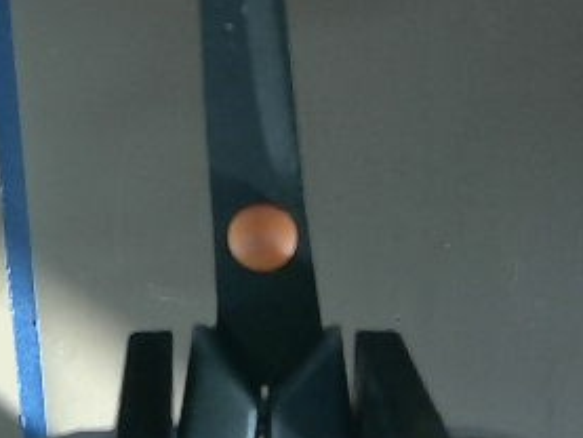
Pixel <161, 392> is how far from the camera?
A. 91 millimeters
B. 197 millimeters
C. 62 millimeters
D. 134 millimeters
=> D.
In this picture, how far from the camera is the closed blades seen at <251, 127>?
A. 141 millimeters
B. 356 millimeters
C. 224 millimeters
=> A.
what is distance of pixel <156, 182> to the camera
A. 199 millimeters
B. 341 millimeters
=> B.
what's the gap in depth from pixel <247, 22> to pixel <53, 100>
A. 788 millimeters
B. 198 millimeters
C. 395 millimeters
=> B.
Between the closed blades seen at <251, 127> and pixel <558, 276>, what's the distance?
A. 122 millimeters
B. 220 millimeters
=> B.
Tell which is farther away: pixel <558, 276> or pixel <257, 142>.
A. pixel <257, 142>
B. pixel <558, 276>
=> B.
